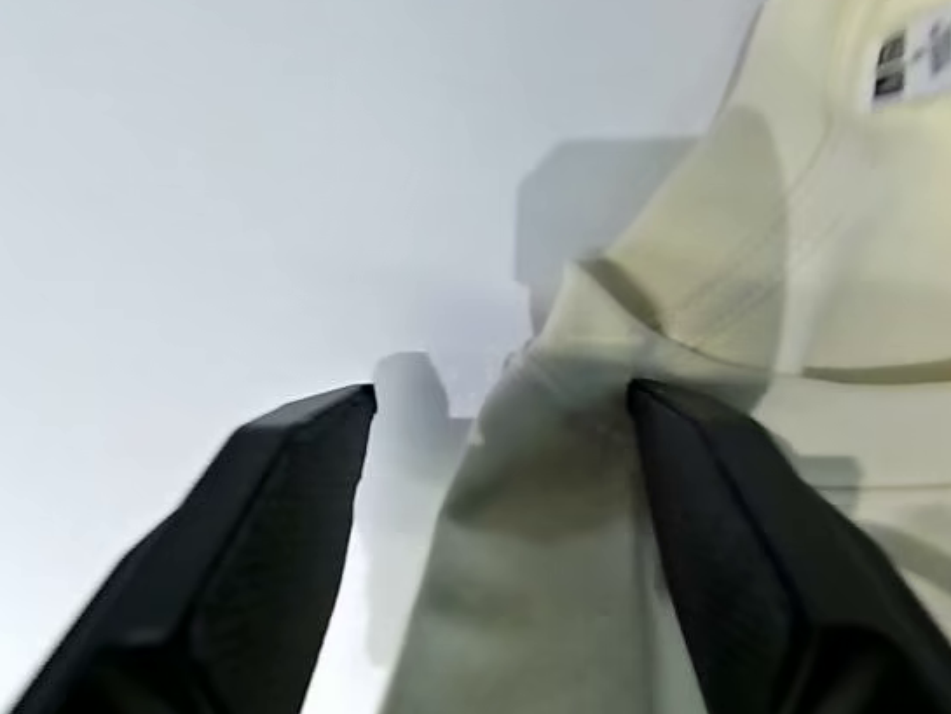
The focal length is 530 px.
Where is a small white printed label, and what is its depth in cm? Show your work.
Pixel: (922, 60)
Edges: (908, 22), (927, 97)
Size in pixels = sqrt((927 - 908)**2 + (97 - 22)**2) = 77 px
Actual size ~ 1.4 cm
Depth = focal length * actual size / size in pixels = 530 * 1.4 / 77 = 9.6 cm
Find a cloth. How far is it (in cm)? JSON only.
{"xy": [873, 278], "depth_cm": 9.3}
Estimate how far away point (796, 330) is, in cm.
9.5
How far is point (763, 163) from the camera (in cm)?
9.8
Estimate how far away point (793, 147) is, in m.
0.098
